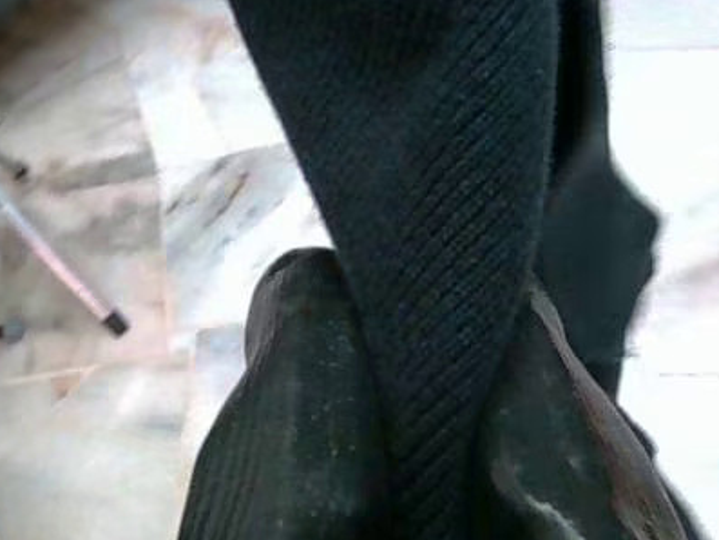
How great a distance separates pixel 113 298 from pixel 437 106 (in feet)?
3.337

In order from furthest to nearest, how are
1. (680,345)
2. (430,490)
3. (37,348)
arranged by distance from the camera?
1. (37,348)
2. (680,345)
3. (430,490)

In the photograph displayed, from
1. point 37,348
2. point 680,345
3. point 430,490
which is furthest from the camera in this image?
point 37,348

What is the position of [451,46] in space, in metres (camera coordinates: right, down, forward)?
(0.008, -0.019, 0.061)

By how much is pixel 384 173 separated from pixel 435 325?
1.4 cm

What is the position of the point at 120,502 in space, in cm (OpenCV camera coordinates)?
(-27.9, 27.1, 86.1)

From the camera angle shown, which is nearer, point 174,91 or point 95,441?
point 95,441

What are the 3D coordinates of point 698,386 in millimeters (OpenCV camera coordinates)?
(350, 120, 766)

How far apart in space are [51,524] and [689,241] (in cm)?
81.1

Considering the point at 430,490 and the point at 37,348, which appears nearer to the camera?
the point at 430,490

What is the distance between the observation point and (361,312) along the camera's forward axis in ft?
0.217

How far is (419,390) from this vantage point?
61mm

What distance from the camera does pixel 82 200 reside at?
44.25 inches

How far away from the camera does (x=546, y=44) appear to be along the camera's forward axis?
62 mm

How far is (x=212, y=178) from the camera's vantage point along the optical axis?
1082 millimetres

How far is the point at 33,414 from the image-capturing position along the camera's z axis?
0.949 m

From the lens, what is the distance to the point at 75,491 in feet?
2.892

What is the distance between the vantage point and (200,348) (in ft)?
3.086

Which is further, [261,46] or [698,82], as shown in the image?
[698,82]

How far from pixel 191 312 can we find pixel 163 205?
19.9 cm

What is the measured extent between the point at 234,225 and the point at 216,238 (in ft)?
0.101

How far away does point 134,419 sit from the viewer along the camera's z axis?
35.95 inches

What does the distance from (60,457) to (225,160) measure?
46.8 cm
